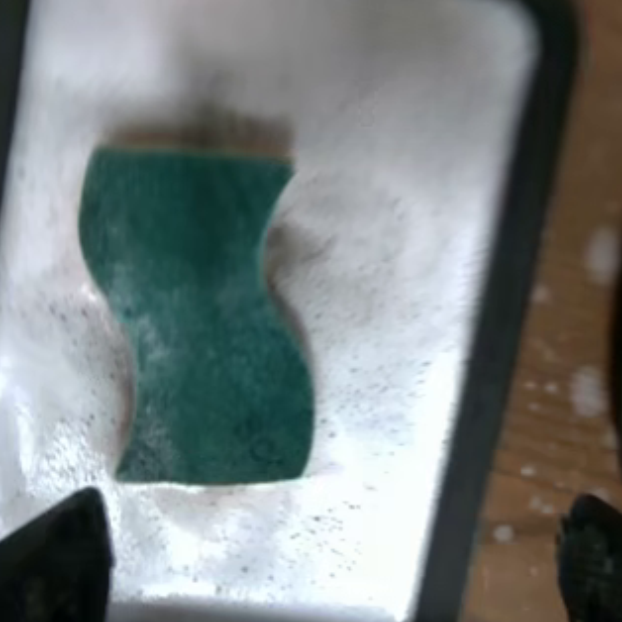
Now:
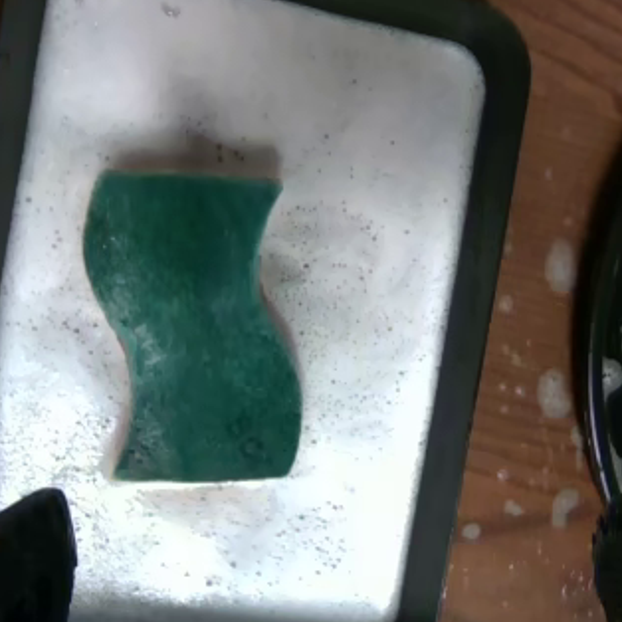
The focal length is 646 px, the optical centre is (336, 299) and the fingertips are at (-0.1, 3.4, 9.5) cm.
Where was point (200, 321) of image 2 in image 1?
[204, 315]
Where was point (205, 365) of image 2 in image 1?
[210, 362]
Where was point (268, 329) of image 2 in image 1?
[277, 322]
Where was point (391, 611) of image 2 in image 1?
[408, 615]
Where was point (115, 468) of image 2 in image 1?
[117, 469]
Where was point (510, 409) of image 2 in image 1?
[540, 406]
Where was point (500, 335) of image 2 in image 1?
[533, 328]
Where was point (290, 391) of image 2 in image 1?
[301, 387]
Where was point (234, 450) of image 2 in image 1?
[244, 452]
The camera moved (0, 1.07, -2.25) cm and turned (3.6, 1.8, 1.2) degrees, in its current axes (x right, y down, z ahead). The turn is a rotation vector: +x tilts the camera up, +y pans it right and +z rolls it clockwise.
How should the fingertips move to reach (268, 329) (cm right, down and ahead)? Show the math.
In image 1: (277, 322)
Lens distortion: small
With the camera's turn undone = (277, 322) rotated by (-3.6, -1.8, -1.2) degrees = (257, 364)
Shift in y = 364 - 329 = 35 px
Pixels from centre = 364 - 299 = 65 px
Depth = (focal length × move down - pixels from centre × move ahead) / shift = (646 × 1.07 - 65 × (-2.25)) / 35 = (691.22 - (-146.25)) / 35 = 837.47 / 35 = 23.9 cm
Right of the camera = (x - centre x) × depth / focal length = (268 - 336) × 23.9 / 646 = -2.5 cm
Down from the camera = (y - centre y) × depth / focal length = (329 - 299) × 23.9 / 646 = 1.1 cm
Offset = (right, down, depth) - fingertips = (-2.5, 1.1, 23.9) - (-0.1, 3.4, 9.5) = (-2.4, -2.3, 14.4) cm
Between the fingers? no
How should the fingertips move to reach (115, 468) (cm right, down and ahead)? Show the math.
In image 1: (117, 469)
Lens distortion: small
With the camera's turn undone = (117, 469) rotated by (-3.6, -1.8, -1.2) degrees = (94, 520)
Shift in y = 520 - 468 = 52 px
Pixels from centre = 520 - 299 = 221 px
Depth = (focal length × move down - pixels from centre × move ahead) / shift = (646 × 1.07 - 221 × (-2.25)) / 52 = (691.22 - (-497.25)) / 52 = 1188.47 / 52 = 22.9 cm
Right of the camera = (x - centre x) × depth / focal length = (115 - 336) × 22.9 / 646 = -7.8 cm
Down from the camera = (y - centre y) × depth / focal length = (468 - 299) × 22.9 / 646 = 6.0 cm
Offset = (right, down, depth) - fingertips = (-7.8, 6.0, 22.9) - (-0.1, 3.4, 9.5) = (-7.7, 2.6, 13.4) cm
Between the fingers? no
